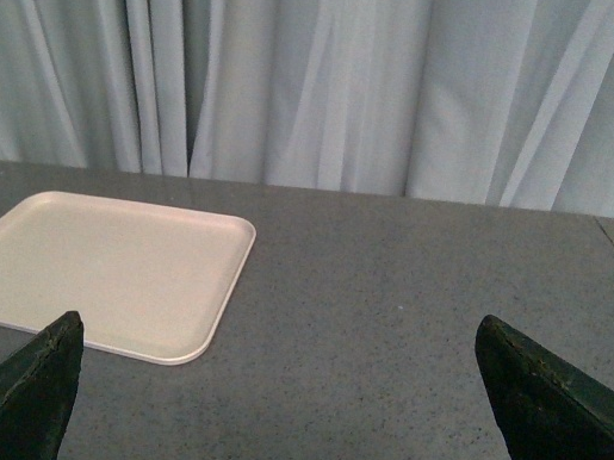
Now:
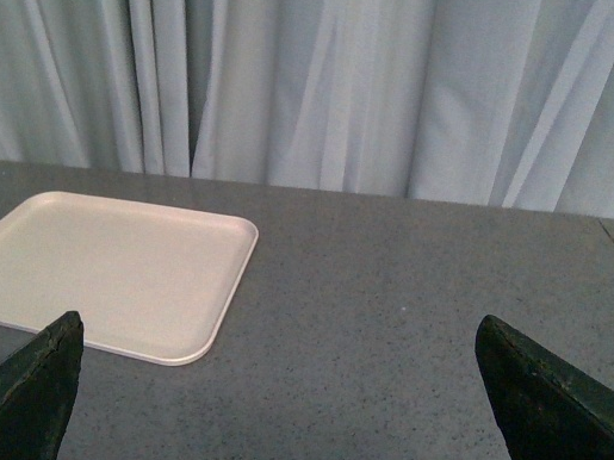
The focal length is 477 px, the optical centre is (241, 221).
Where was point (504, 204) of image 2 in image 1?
[501, 203]
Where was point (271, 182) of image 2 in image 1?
[268, 182]
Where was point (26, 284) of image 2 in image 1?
[24, 284]
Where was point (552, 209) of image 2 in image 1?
[549, 207]
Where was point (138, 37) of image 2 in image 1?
[136, 37]
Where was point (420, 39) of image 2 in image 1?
[417, 39]
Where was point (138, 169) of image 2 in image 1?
[136, 169]
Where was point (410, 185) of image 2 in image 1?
[408, 184]
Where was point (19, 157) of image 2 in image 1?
[17, 158]
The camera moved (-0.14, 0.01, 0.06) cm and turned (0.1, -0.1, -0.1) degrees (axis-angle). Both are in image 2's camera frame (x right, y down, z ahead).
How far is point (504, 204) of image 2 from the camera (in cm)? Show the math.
Same point in image 1: (501, 203)
Lens distortion: small
Corrected for the turn = (501, 203) rotated by (-0.1, 0.1, 0.1) degrees = (502, 204)
Disparity in x = 502 − 504 = -2 px, too small to triangulate
Depth by eye ≈ 58.1 cm
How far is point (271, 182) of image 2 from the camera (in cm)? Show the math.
Same point in image 1: (268, 182)
Lens distortion: small
Corrected for the turn = (268, 182) rotated by (-0.1, 0.1, 0.1) degrees = (269, 183)
Disparity in x = 269 − 271 = -2 px, too small to triangulate
Depth by eye ≈ 65.8 cm
